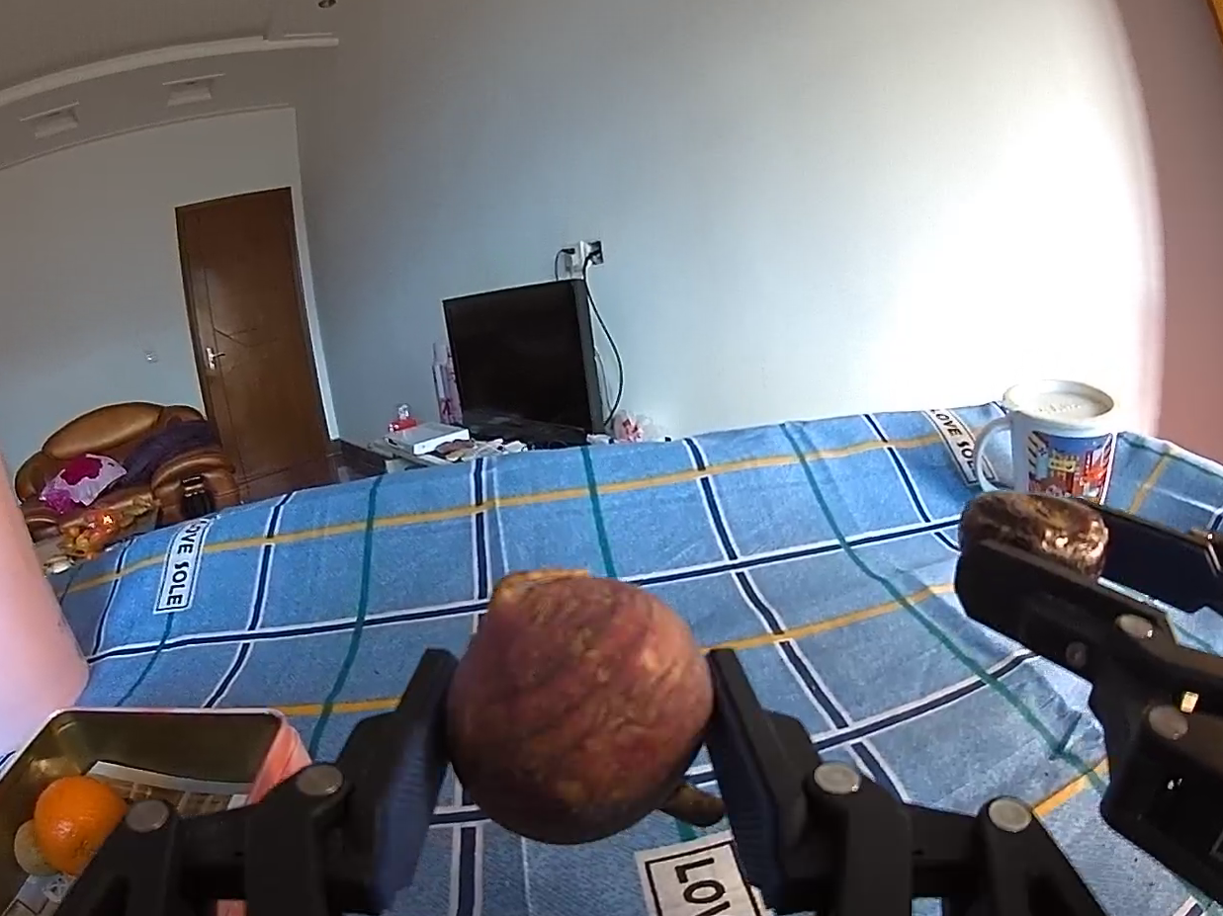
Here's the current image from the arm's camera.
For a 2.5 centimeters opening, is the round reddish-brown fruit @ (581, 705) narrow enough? no
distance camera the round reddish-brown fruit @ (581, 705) I'd say 8.5 centimeters.
